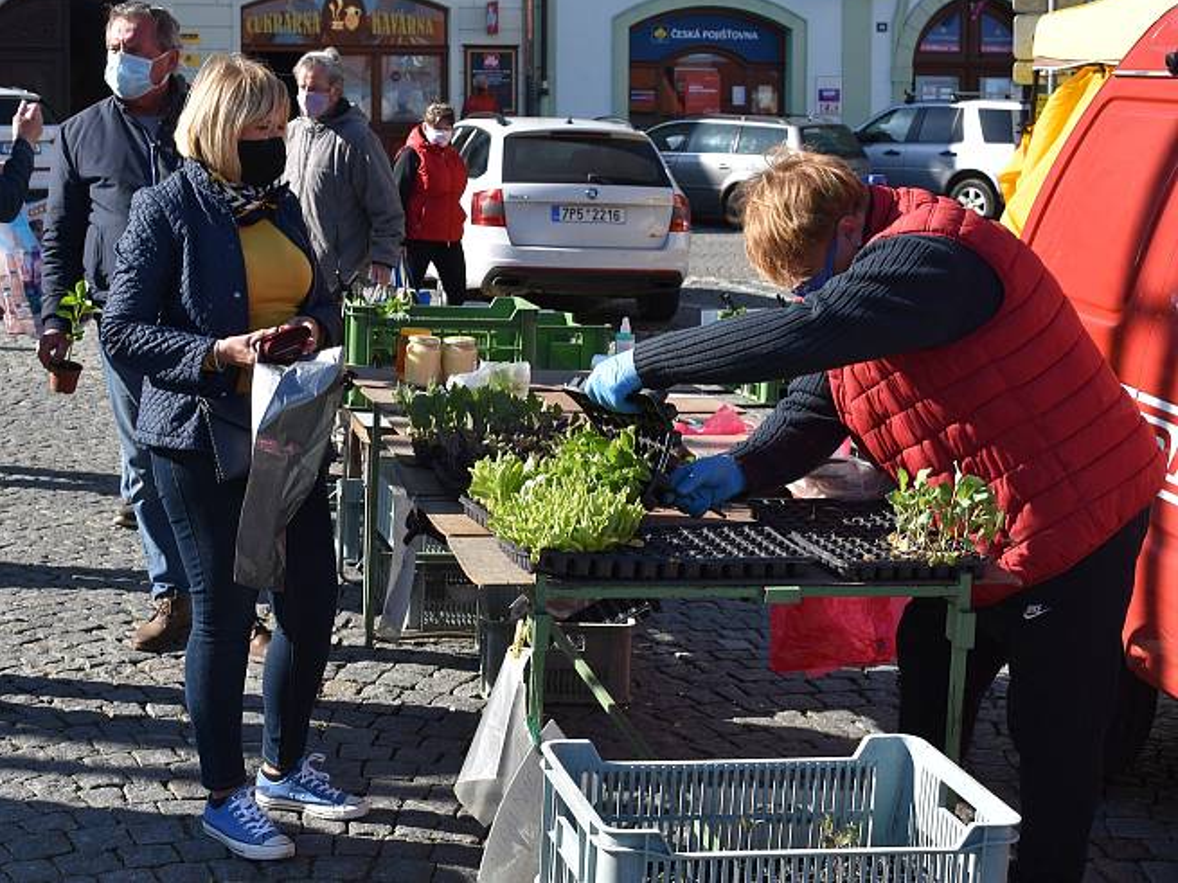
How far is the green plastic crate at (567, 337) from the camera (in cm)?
675.4
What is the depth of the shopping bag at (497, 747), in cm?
447.3
